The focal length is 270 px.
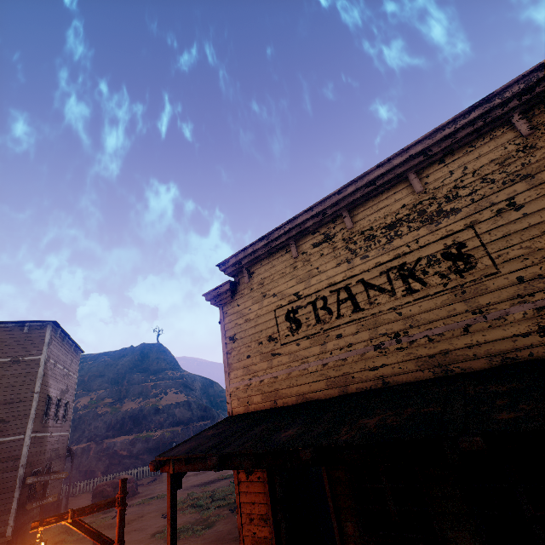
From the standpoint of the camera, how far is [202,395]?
51.4 metres

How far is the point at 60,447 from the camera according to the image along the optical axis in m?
18.7

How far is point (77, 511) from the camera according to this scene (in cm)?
570

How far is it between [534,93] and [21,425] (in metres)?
23.1

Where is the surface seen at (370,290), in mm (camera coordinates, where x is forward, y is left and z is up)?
(6172, -2208, -415)

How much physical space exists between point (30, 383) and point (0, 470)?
3940 mm

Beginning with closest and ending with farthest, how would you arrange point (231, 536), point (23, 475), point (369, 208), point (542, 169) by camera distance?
1. point (542, 169)
2. point (369, 208)
3. point (231, 536)
4. point (23, 475)

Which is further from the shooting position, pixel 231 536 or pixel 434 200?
pixel 231 536

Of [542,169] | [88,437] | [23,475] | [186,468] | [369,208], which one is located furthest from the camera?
[88,437]

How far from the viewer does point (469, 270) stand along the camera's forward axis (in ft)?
16.6

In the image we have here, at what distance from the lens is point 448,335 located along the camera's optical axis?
5023 mm

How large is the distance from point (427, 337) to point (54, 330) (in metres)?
20.8

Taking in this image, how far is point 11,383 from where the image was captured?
48.8 feet

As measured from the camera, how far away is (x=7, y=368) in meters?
15.1

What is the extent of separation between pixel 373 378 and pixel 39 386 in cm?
1834

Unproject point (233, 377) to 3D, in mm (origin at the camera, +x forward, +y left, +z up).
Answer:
(8086, 1150, -3121)

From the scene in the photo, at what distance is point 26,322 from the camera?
16.2 m

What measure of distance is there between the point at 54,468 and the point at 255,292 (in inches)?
813

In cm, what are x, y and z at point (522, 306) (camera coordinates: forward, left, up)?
(448, -411, -55)

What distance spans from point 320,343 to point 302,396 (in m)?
1.33

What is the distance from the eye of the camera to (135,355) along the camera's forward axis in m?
57.2

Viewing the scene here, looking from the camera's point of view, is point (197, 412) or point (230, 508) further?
point (197, 412)

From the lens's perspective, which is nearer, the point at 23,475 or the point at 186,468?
the point at 186,468
